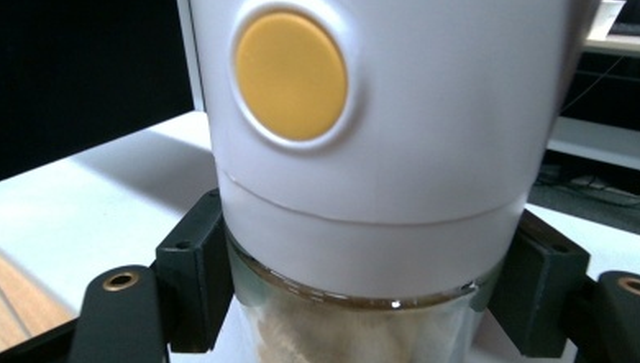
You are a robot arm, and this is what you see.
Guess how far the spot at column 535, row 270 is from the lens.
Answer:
Looking through the camera, the spot at column 535, row 270 is about 7 cm away.
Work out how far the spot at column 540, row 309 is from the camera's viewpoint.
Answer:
The distance from the camera to the spot at column 540, row 309 is 7 cm.
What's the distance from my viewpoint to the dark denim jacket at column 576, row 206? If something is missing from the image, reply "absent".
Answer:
absent
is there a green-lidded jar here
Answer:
no
